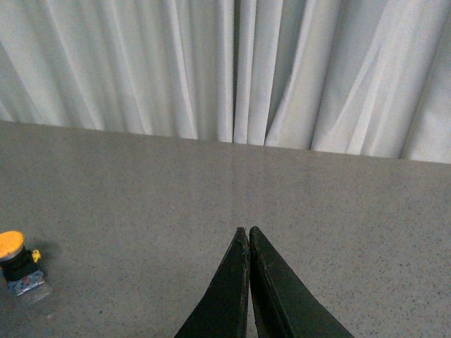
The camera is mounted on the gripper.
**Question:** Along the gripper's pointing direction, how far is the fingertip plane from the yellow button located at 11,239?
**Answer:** approx. 0.155 meters

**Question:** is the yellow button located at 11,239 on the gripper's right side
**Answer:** no

